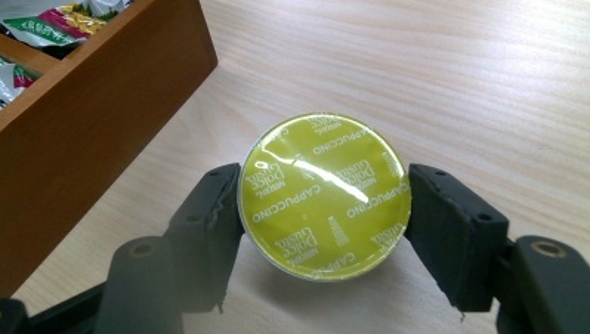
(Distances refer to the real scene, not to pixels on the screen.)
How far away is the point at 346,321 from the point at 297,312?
1.8 centimetres

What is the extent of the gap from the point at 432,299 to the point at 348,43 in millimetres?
135

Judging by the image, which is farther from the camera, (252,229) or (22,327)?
(252,229)

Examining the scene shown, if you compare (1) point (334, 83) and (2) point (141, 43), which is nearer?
(2) point (141, 43)

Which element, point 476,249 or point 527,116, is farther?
point 527,116

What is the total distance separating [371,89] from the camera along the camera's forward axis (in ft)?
0.535

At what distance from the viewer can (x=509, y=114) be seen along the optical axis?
0.151 meters

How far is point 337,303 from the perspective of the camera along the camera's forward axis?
0.116 metres

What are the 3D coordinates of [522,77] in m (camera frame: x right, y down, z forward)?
(0.116, -0.045, 0.161)

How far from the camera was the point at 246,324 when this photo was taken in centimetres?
11.4

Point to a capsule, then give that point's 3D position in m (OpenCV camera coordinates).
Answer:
(324, 194), at (0.008, 0.007, 0.087)

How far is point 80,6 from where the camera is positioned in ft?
0.436

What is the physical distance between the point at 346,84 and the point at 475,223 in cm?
11.2

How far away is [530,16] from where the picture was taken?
183 millimetres

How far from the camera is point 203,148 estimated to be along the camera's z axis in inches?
5.97

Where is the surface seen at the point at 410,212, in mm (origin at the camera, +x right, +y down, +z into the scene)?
(33, 13, 92)

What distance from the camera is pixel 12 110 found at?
0.100 metres

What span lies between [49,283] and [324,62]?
0.159 m
